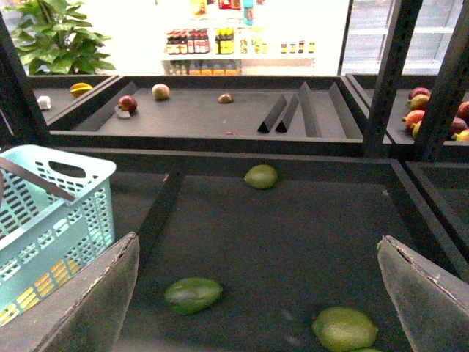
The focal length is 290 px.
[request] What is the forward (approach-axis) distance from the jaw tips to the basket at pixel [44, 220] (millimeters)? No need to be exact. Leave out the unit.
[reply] 234
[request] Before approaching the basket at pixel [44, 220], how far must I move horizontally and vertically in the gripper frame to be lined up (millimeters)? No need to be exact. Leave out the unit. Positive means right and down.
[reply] (-266, 174)
